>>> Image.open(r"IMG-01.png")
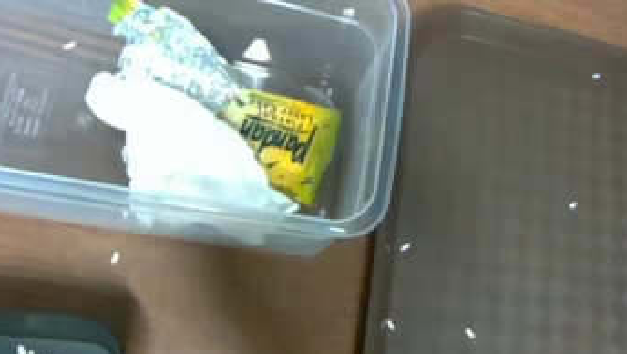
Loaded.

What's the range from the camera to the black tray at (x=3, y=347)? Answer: 30.5 cm
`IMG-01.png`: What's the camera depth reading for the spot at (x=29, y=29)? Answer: 37.1 cm
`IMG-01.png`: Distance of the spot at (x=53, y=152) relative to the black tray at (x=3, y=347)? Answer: 10.5 cm
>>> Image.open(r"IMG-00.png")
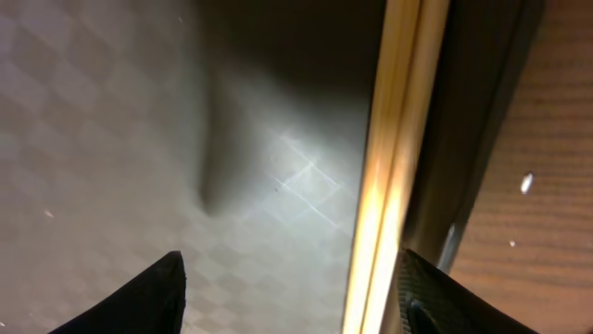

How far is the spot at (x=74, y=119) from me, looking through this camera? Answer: 9.7 cm
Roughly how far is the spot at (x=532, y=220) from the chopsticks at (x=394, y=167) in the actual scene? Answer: 5.5 cm
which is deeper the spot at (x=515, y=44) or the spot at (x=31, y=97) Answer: The spot at (x=31, y=97)
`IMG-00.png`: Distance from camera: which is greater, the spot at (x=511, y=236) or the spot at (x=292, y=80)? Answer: The spot at (x=511, y=236)
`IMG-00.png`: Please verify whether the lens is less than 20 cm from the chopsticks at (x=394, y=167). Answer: Yep
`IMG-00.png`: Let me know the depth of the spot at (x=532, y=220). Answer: 10.1 cm
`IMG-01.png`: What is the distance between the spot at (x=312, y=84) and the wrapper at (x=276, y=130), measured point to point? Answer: 3.9 cm
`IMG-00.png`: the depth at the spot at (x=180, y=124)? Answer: 9.4 cm
